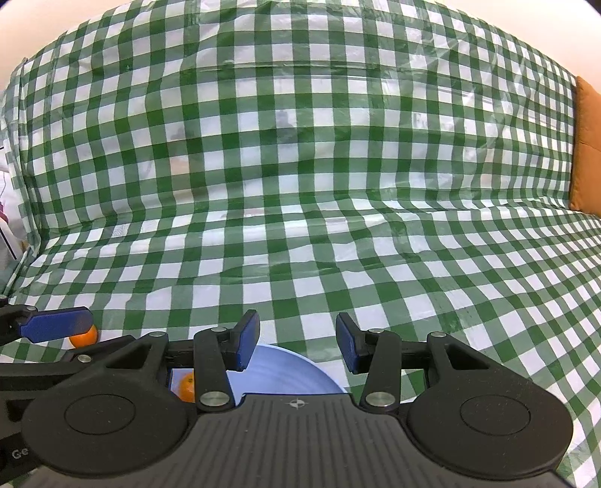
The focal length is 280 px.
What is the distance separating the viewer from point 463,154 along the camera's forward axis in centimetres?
47.6

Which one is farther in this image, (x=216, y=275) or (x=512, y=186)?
(x=512, y=186)

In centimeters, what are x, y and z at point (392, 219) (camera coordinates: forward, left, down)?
(42.8, -15.0, -5.0)

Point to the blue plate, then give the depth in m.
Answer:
(286, 372), 0.240 m

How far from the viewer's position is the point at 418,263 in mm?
368

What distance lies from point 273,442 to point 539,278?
50.8cm

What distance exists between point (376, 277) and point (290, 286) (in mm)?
109

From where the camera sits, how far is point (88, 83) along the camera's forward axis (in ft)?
1.084

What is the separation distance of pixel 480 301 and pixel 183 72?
54.8 cm

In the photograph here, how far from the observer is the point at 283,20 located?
13.77 inches

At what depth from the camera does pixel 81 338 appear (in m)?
0.241

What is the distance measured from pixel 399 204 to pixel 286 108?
0.865 feet

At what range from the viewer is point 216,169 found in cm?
44.8

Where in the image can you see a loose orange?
(83,337)

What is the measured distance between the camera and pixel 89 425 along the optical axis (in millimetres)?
36

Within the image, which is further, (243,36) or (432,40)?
(432,40)

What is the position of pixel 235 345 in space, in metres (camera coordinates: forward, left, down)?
(0.098, 0.023, 0.035)

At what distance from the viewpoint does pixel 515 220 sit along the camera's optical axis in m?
0.457

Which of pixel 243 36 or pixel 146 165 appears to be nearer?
pixel 243 36
